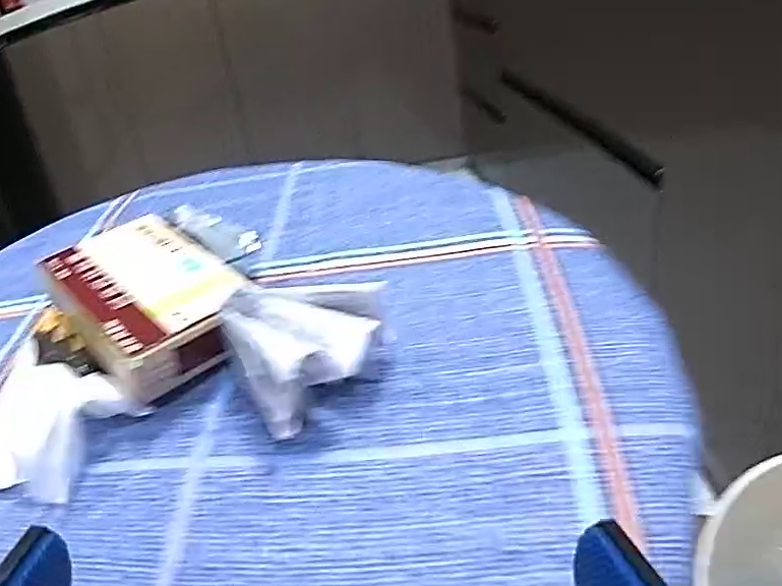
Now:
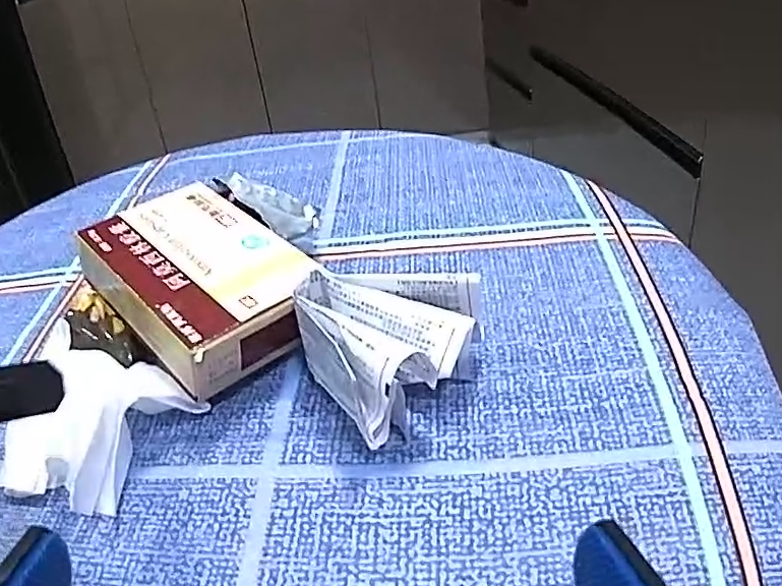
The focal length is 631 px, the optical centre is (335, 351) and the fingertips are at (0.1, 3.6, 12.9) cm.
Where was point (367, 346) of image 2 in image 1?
[279, 351]
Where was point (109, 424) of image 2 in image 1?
[62, 427]
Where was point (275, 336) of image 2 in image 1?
[208, 346]
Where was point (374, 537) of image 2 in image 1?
[282, 515]
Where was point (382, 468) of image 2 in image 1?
[295, 457]
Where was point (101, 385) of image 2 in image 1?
[57, 394]
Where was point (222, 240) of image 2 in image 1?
[163, 265]
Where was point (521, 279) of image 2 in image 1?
[438, 289]
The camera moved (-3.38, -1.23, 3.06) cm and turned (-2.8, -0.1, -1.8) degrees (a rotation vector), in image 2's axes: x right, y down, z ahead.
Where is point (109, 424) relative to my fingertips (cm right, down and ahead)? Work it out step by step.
In image 1: (62, 427)
Lens distortion: too large to triangulate
Depth: about 23.3 cm
Right of the camera: about -8.8 cm
Down from the camera: about 2.9 cm
From the fingertips = (right, down, depth) - fingertips = (-8.8, 2.9, 23.3) - (0.1, 3.6, 12.9) = (-8.9, -0.7, 10.4) cm
Would closing now pinch that exact spot? no
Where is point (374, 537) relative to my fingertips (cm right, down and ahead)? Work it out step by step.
In image 1: (282, 515)
Lens distortion: small
With the camera's turn undone = (282, 515) rotated by (2.8, 0.1, 1.8) degrees = (279, 481)
Parallax in x = 279 - 374 = -95 px
Pixels from centre = 279 - 335 = -56 px
Depth = (focal length * move right - pixels from centre * move ahead) / parallax = (631 * (-3.38) - (-56) * 3.06) / (-95) = (-2132.78 - (-171.36)) / (-95) = -1961.42 / (-95) = 20.6 cm
Right of the camera: about 1.3 cm
Down from the camera: about 6.3 cm
From the fingertips = (right, down, depth) - fingertips = (1.3, 6.3, 20.6) - (0.1, 3.6, 12.9) = (1.2, 2.7, 7.7) cm
Would closing now pinch that exact spot? no
